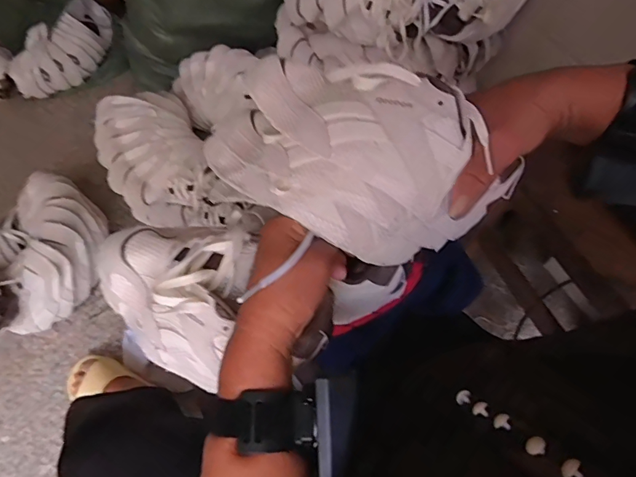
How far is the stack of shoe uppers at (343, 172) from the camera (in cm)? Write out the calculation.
Edge pixels: (258, 61), (508, 197)
True size ≈ 22.6 cm
Apparent size = √((508 - 258)² + (197 - 61)²) = 285 px
Focal length ≈ 430 px
Depth = focal length × true size / apparent size = 430 × 22.6 / 285 = 34.1 cm
